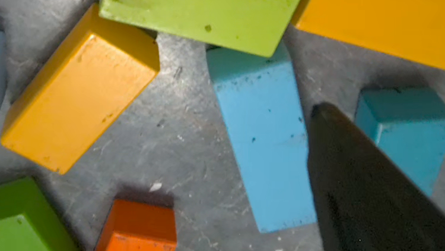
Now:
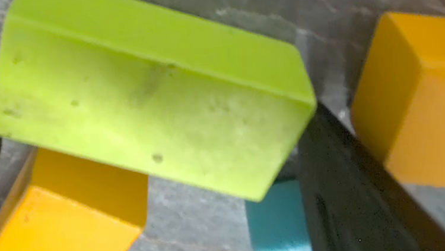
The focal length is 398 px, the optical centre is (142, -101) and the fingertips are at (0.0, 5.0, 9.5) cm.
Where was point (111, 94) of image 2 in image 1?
out of view
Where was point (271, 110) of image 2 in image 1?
out of view
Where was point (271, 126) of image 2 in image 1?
[280, 3]
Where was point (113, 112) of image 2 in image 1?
out of view
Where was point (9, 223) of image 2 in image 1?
[65, 63]
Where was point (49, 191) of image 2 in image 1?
[103, 41]
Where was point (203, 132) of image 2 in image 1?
[238, 9]
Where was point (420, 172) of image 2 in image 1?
[320, 24]
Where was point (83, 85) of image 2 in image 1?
out of view
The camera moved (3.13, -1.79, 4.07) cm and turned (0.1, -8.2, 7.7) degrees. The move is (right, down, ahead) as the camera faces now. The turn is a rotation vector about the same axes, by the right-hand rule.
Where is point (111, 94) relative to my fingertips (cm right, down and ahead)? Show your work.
In image 1: out of view, so can't triangulate
Depth ≈ 7.6 cm
Right of the camera ≈ -0.6 cm
Down from the camera ≈ 3.5 cm
Offset = (right, down, depth) − fingertips = (-0.6, 3.5, 7.6) − (0.0, 5.0, 9.5) = (-0.6, -1.5, -1.9) cm
Between the fingers? no
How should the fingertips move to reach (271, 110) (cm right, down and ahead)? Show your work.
In image 1: out of view, so can't triangulate
Depth ≈ 7.6 cm
Right of the camera ≈ 2.4 cm
Down from the camera ≈ 3.8 cm
Offset = (right, down, depth) − fingertips = (2.4, 3.8, 7.6) − (0.0, 5.0, 9.5) = (2.4, -1.2, -1.9) cm
Between the fingers? no
